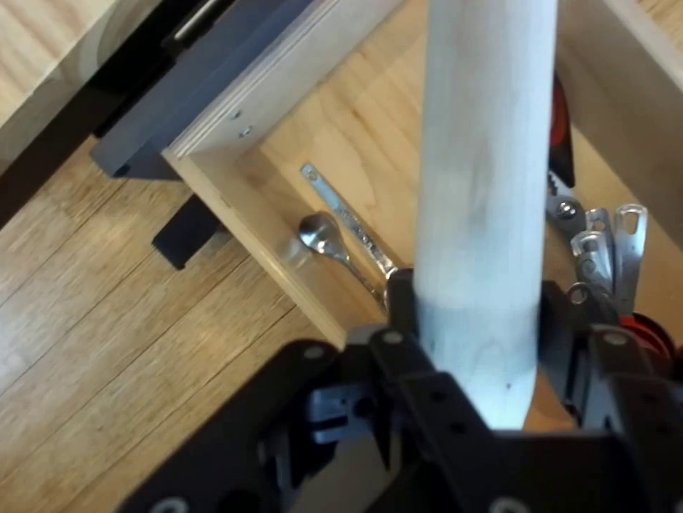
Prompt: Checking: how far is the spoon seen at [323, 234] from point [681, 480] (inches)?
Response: 13.6

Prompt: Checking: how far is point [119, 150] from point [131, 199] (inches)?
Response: 33.3

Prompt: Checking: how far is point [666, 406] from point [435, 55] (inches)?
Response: 4.2

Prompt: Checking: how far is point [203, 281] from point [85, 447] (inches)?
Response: 19.1

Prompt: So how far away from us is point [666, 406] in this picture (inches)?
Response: 3.6

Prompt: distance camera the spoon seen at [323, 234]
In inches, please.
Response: 16.0

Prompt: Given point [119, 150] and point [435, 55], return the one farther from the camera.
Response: point [119, 150]

